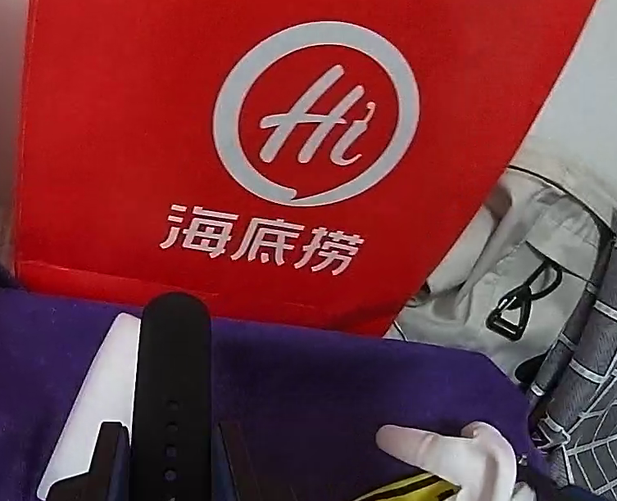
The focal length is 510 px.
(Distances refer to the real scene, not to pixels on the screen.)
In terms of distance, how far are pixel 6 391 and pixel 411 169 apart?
207mm

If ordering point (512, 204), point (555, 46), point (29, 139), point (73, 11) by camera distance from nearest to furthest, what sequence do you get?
point (73, 11) < point (29, 139) < point (555, 46) < point (512, 204)

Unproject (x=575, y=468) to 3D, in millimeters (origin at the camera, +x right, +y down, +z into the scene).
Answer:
(236, 165, 351)

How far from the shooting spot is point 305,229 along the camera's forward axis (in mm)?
234

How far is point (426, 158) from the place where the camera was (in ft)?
0.733

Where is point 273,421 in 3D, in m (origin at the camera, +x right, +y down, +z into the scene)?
(-0.017, 0.092, 0.263)

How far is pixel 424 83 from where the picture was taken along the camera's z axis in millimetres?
196

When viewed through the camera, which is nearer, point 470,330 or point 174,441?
point 174,441

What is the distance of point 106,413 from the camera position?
16.9cm

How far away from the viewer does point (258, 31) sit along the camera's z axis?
0.164 metres

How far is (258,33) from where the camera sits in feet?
0.538

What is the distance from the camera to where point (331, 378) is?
0.290 m

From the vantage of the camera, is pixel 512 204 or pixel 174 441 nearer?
pixel 174 441

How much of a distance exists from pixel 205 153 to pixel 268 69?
43 millimetres

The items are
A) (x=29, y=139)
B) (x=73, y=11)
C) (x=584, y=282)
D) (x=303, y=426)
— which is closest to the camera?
(x=73, y=11)

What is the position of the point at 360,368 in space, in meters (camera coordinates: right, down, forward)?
(0.033, 0.069, 0.297)

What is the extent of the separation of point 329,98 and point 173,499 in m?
0.149

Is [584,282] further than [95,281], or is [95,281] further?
[584,282]

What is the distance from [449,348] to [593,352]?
4.16 inches

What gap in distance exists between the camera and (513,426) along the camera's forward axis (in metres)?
0.302

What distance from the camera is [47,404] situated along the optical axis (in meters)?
0.204

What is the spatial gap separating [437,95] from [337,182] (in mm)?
59

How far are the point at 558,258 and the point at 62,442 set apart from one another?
315 mm
